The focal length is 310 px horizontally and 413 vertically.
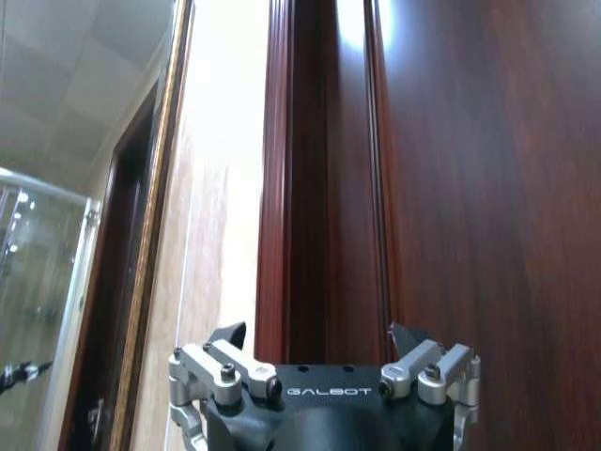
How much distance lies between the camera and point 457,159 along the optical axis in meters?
0.451

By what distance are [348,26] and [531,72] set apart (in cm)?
40.6

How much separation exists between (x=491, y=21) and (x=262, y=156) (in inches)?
16.64

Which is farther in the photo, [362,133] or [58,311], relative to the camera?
[58,311]

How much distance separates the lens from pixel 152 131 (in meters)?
0.877

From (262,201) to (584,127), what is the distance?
18.70 inches

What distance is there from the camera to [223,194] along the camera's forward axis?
0.784 metres

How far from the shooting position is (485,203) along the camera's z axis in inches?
16.17

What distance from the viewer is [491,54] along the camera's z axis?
17.46 inches

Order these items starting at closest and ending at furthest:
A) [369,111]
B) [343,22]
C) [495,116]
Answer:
1. [495,116]
2. [369,111]
3. [343,22]

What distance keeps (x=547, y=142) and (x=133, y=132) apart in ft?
4.747

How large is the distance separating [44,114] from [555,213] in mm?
1945

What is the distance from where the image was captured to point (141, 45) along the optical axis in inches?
49.84

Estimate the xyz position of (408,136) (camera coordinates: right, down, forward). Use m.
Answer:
(0.179, -0.118, 0.523)

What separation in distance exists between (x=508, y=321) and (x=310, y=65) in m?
0.551

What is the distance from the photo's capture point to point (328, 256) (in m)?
0.606

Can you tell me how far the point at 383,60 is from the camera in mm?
602

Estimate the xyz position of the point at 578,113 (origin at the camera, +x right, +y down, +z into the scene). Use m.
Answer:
(0.317, -0.100, 0.353)

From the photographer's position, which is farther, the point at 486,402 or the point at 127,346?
the point at 127,346

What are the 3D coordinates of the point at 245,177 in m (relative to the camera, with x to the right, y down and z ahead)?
(-0.137, -0.091, 0.719)

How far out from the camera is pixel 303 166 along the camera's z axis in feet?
2.039

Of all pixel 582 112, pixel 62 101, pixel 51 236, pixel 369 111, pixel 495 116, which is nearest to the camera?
pixel 582 112

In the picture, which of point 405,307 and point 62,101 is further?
point 62,101
